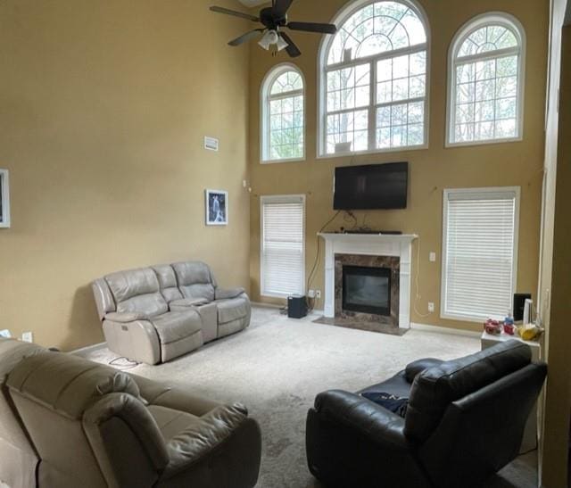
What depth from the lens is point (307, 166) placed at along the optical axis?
680cm

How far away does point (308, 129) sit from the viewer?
6750 mm

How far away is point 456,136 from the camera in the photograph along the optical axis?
5.57 meters

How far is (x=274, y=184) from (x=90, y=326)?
3.88m

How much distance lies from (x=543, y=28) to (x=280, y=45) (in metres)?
3.35

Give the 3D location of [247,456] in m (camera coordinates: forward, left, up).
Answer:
(1.96, 0.19, -1.07)

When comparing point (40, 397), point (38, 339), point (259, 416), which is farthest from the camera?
point (38, 339)

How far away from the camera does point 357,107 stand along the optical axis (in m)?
6.36

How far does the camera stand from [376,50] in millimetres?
6172

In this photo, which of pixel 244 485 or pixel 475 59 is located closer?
pixel 244 485

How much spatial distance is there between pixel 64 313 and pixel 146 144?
2.47 meters

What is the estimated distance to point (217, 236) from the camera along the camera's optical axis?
6.72 metres

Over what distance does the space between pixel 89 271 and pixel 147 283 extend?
70cm

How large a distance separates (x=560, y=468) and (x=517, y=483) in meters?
0.30

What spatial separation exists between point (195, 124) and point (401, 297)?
167 inches

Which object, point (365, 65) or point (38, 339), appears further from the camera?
point (365, 65)

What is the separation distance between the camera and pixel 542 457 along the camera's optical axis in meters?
2.23

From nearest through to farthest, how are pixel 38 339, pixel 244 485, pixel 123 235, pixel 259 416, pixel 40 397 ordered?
pixel 40 397 → pixel 244 485 → pixel 259 416 → pixel 38 339 → pixel 123 235

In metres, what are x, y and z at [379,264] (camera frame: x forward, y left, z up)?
(6.14, -1.49, -0.33)

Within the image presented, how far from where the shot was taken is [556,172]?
213cm

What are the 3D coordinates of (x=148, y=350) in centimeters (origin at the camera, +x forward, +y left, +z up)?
(426, 151, -117)

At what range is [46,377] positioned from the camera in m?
1.42

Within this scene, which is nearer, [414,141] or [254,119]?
[414,141]
